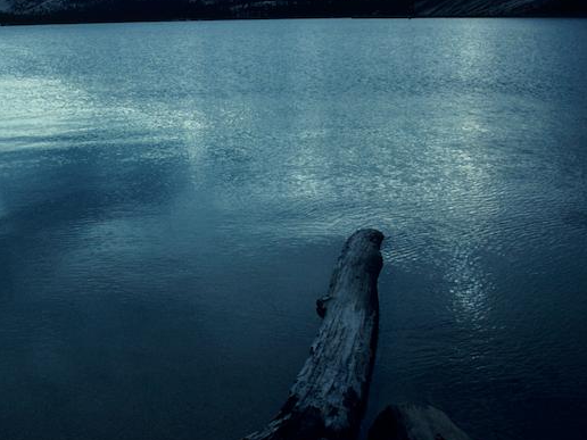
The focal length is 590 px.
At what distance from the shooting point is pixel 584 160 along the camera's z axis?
22.9 m

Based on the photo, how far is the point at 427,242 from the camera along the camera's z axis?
14.5 meters

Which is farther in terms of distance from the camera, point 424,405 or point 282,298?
point 282,298

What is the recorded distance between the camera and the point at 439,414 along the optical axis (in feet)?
24.2

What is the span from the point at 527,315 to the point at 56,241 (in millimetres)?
9840

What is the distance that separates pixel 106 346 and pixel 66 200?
27.1 feet

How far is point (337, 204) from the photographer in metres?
17.1

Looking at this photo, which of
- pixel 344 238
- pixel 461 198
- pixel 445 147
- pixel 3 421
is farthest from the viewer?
pixel 445 147

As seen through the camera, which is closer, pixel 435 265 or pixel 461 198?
pixel 435 265

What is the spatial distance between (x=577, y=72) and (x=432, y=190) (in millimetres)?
37760

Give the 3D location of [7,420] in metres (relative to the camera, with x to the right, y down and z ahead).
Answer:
(-3.83, 2.71, 7.45)

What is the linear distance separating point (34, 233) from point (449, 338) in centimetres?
961

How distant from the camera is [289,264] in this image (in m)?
12.9

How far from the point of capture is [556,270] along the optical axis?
532 inches

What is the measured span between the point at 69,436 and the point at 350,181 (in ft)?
44.1

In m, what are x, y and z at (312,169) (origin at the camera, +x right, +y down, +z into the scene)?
(0.52, -1.71, 20.55)

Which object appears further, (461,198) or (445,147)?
(445,147)

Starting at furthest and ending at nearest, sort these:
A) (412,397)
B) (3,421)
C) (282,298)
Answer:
1. (282,298)
2. (412,397)
3. (3,421)

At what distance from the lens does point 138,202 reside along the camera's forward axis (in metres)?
16.4

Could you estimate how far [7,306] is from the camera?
1023 cm

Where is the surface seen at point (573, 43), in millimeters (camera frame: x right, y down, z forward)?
(32029, -20960, 77160)

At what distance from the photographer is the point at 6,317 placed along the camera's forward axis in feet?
32.3

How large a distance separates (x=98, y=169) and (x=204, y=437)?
14.2m
